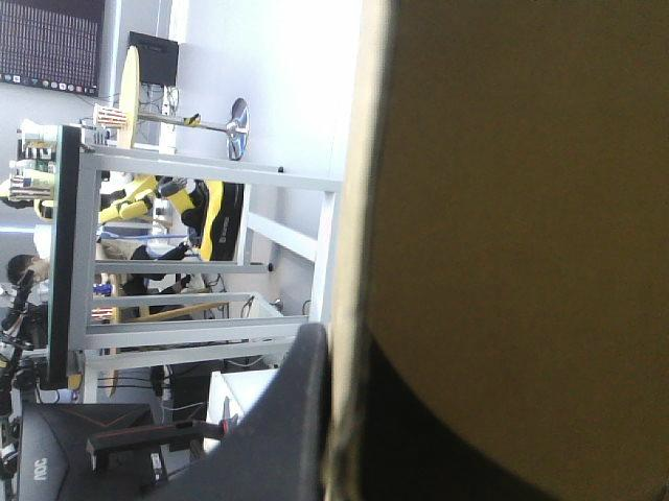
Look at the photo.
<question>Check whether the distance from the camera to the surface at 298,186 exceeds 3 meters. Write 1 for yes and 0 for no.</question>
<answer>0</answer>
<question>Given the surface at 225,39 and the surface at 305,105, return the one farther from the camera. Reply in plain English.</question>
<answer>Ranking the surface at 225,39 and the surface at 305,105 by depth, the farther comes out as the surface at 225,39.</answer>
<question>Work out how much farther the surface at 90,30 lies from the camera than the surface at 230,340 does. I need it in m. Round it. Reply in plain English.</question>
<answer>Taking the surface at 230,340 as the reference, the surface at 90,30 is farther away by 3.2 meters.</answer>
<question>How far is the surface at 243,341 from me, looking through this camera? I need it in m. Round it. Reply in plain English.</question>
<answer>In camera coordinates, the surface at 243,341 has a depth of 2.2 meters.</answer>
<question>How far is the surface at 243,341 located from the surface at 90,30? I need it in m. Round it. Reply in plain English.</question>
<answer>Between the surface at 243,341 and the surface at 90,30, the distance is 4.6 meters.</answer>
